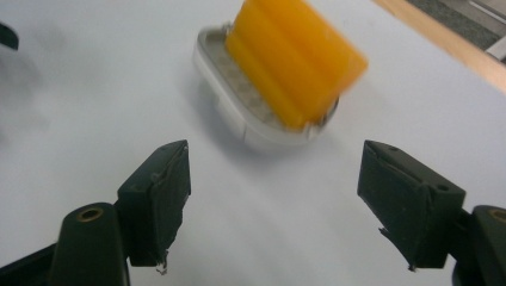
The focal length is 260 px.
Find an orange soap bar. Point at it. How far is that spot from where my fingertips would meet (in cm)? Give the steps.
Where the fingertips would meet: pixel (273, 157), depth: about 11.2 cm
Orange soap bar: pixel (301, 63), depth: about 18.6 cm
Forward = object depth - fingertip depth = 18.6 - 11.2 = 7.4 cm
Right of the fingertips: about 2.6 cm
Down from the fingertips: about -6.3 cm
Straight-line distance = sqrt(forward^2 + right^2 + down^2) = sqrt(7.4^2 + 2.6^2 + (-6.3)^2) = 10.1 cm
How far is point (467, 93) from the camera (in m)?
0.253
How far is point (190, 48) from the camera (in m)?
0.278
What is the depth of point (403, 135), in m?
0.236
